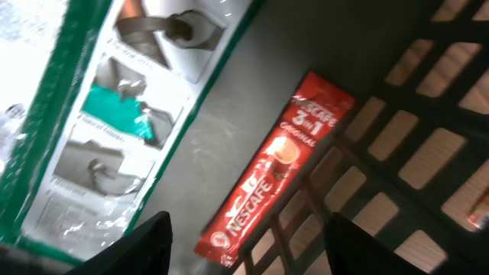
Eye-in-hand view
> Please check if the fingers are aligned to the packet at (223, 237) within 3cm. Reply YES or NO.
NO
